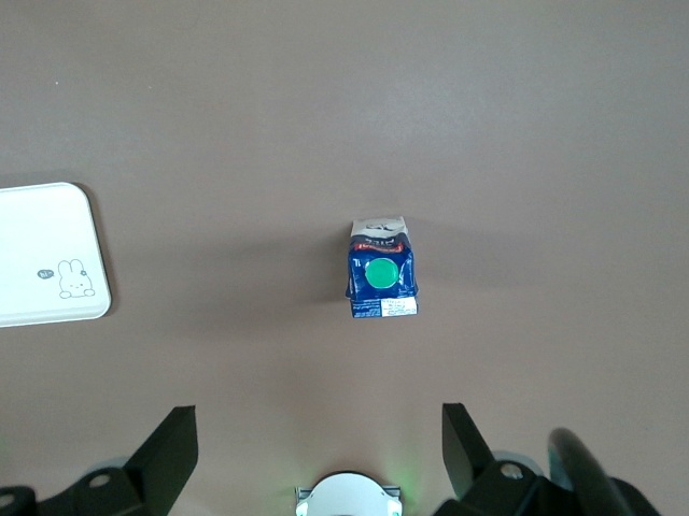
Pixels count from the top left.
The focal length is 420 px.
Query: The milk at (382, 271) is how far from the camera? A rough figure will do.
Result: 44 cm
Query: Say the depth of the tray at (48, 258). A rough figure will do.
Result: 66 cm
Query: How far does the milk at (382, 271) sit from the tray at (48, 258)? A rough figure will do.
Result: 56 cm
